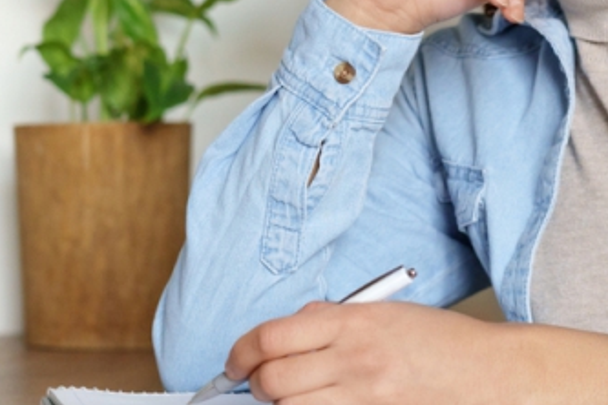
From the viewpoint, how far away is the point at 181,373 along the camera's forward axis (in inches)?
42.1

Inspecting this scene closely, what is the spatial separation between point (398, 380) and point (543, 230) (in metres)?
0.43

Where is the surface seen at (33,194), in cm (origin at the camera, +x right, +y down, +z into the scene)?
(-35, -1, 172)

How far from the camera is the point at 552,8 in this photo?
1.21 meters

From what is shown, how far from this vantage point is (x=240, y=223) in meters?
1.08

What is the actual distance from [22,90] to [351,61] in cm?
95

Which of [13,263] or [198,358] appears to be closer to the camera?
[198,358]

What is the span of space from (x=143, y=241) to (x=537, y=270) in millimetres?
691

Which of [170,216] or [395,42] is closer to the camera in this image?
[395,42]

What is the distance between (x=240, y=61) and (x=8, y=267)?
44cm

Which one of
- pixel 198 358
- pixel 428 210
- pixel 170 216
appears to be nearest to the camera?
pixel 198 358

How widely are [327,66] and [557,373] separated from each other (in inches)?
16.1

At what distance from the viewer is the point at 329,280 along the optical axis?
3.86ft

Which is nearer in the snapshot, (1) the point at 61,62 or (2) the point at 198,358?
(2) the point at 198,358

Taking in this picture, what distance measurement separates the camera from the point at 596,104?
1160 mm

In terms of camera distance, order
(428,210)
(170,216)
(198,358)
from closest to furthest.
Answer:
1. (198,358)
2. (428,210)
3. (170,216)

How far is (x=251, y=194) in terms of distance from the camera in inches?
42.8

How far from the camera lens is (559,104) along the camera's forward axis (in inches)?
46.2

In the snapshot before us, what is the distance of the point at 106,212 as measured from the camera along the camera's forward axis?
1.69 m

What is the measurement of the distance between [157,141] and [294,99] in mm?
617

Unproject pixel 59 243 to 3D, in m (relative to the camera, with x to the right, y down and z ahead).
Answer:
(-0.31, 0.05, 1.71)

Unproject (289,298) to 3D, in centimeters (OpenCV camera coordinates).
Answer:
(-1, 8, 110)

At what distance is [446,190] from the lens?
4.11ft
